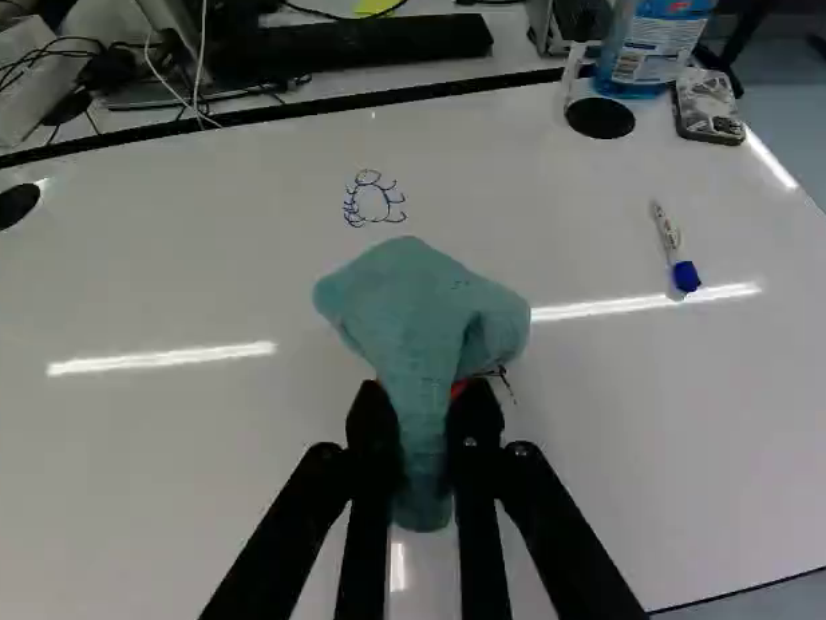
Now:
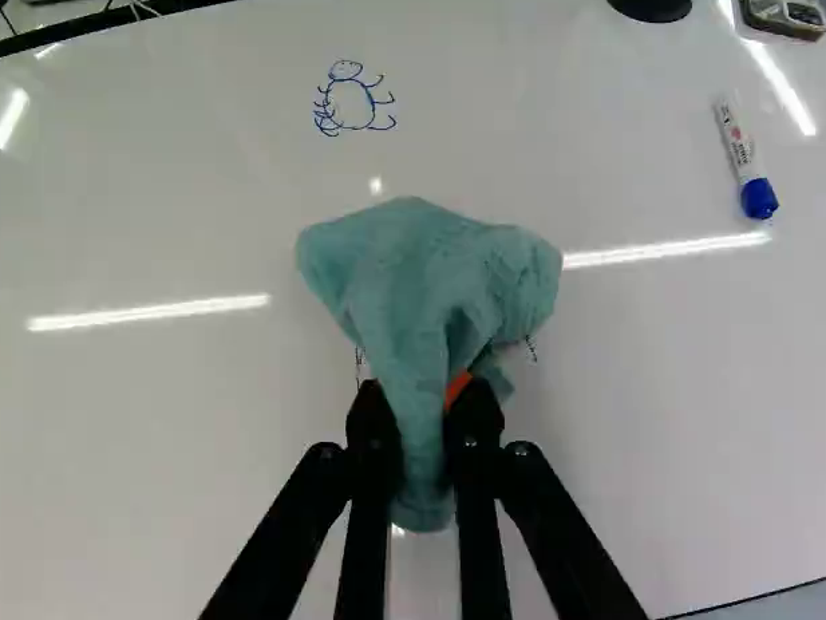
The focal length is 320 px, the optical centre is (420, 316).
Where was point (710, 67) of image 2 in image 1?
[647, 173]
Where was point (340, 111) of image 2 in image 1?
[362, 208]
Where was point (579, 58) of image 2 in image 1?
[545, 168]
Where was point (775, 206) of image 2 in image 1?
[698, 283]
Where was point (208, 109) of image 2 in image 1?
[261, 203]
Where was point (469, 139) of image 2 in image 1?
[462, 230]
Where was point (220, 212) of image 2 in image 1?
[269, 284]
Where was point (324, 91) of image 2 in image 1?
[351, 193]
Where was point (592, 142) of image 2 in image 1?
[556, 233]
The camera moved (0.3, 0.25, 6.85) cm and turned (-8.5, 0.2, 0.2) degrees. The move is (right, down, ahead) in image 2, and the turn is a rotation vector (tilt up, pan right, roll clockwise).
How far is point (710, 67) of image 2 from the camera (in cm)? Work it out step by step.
In image 1: (647, 173)
Lens distortion: too large to triangulate
Depth by eye ≈ 28.7 cm
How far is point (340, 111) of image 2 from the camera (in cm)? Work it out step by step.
In image 1: (362, 208)
Lens distortion: small
Corrected for the turn = (362, 208) rotated by (8.5, -0.2, -0.2) degrees = (357, 152)
Shift in y = 152 - 111 = 41 px
Pixels from centre = 152 - 316 = -164 px
Depth = (focal length * move down - pixels from centre * move ahead) / shift = (320 * 0.25 - (-164) * 6.85) / 41 = (80 - (-1123.4)) / 41 = 1203.4 / 41 = 29.4 cm
